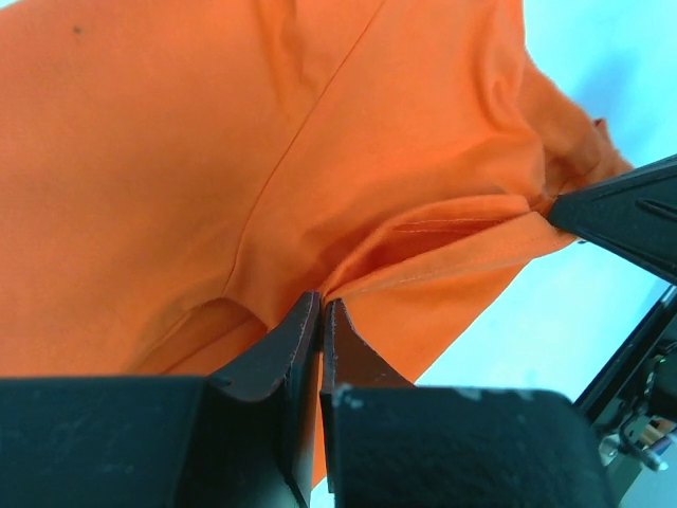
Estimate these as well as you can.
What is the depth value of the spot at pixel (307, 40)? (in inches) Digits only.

6.1

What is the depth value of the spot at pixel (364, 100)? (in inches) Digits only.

6.7

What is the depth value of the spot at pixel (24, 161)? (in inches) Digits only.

5.1

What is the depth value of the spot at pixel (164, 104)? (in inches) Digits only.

5.7

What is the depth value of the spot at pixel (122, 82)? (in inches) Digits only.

5.4

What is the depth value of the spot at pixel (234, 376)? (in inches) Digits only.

3.0

